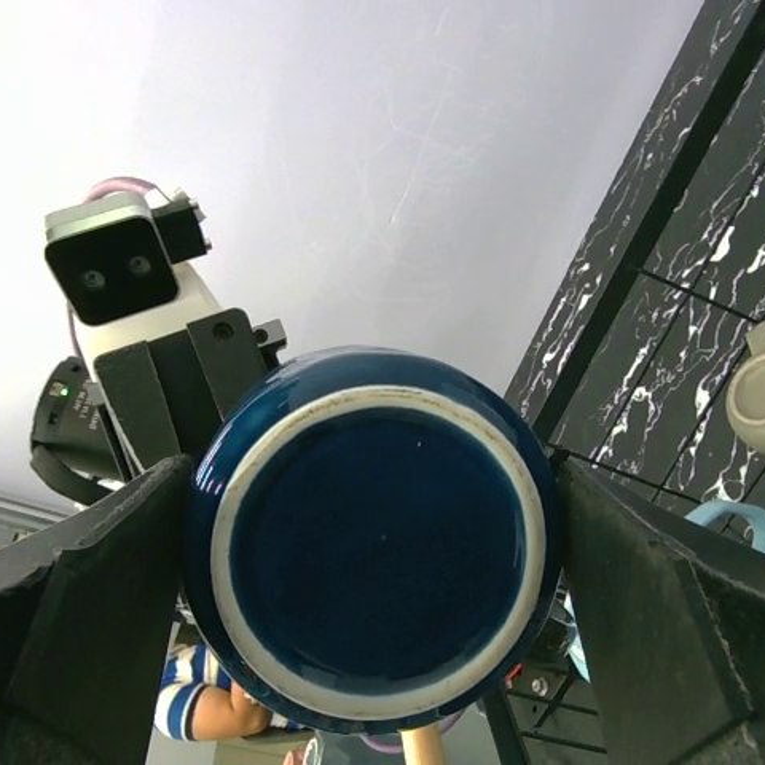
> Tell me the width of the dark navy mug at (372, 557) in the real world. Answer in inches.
Approximately 2.9 in.
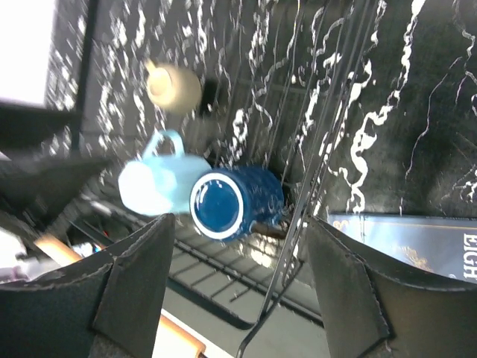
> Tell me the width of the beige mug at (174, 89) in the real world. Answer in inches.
Approximately 3.0 in.
